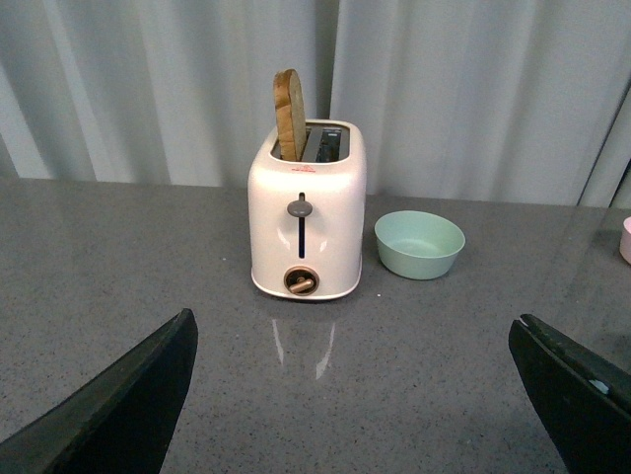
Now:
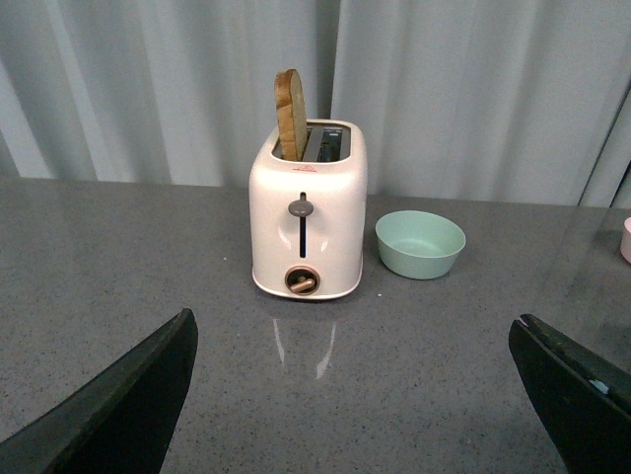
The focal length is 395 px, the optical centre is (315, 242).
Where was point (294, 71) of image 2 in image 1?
[293, 71]
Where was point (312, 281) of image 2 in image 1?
[311, 282]
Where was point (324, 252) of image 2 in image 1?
[323, 252]
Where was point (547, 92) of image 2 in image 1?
[546, 92]
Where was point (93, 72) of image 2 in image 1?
[91, 72]
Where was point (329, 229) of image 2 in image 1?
[328, 229]
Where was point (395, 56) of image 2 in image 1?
[394, 56]
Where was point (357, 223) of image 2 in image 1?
[356, 223]
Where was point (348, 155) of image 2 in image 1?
[347, 155]
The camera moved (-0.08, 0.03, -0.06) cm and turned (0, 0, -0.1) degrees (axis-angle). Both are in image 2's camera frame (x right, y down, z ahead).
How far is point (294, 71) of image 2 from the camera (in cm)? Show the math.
Same point in image 1: (293, 71)
Lens distortion: small
With the camera's turn undone = (293, 71) rotated by (0, 0, 0.1) degrees = (293, 71)
Parallax in x = 293 - 294 = -1 px, too small to triangulate
Depth by eye ≈ 44.4 cm
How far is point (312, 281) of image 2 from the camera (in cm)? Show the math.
Same point in image 1: (311, 282)
Lens distortion: small
With the camera's turn undone = (311, 282) rotated by (0, 0, 0.1) degrees = (311, 282)
Parallax in x = 311 - 312 = -1 px, too small to triangulate
Depth by eye ≈ 43.1 cm
